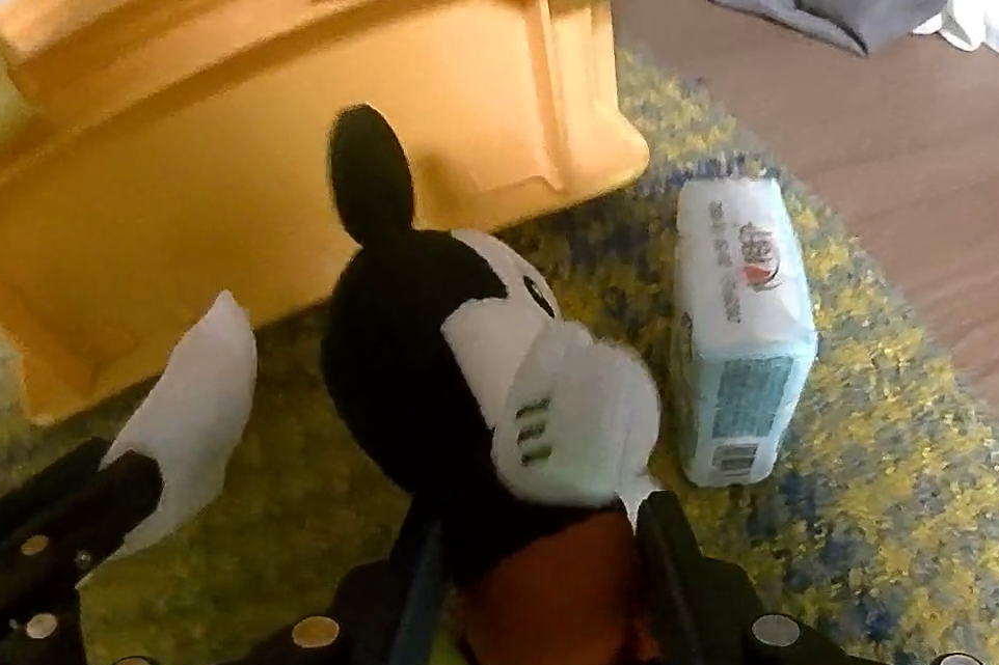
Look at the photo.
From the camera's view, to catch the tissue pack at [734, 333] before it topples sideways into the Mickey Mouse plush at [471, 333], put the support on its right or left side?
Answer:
left
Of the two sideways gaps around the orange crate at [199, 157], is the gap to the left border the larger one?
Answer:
no
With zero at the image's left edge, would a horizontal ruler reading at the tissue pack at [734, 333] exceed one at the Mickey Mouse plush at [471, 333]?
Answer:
yes
